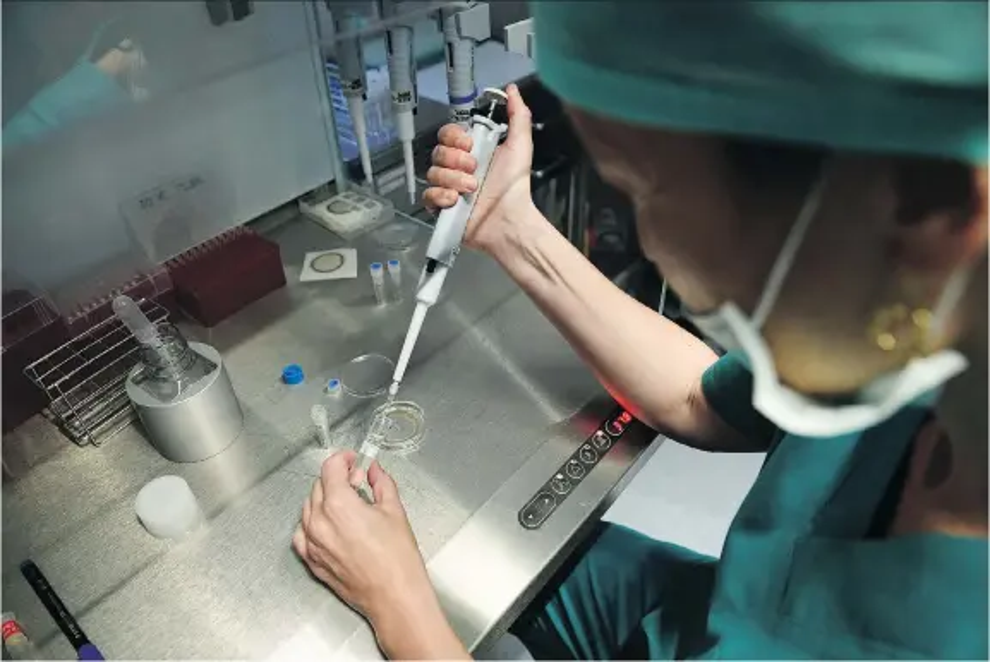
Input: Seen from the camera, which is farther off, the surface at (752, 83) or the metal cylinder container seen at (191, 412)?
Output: The metal cylinder container seen at (191, 412)
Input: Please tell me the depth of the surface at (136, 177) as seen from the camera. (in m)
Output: 1.021 m
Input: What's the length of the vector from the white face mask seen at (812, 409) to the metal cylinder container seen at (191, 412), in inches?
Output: 21.2 in
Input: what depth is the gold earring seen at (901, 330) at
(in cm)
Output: 52.1 cm
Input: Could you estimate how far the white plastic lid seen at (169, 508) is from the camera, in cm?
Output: 85.6 cm
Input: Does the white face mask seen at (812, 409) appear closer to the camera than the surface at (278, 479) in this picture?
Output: Yep
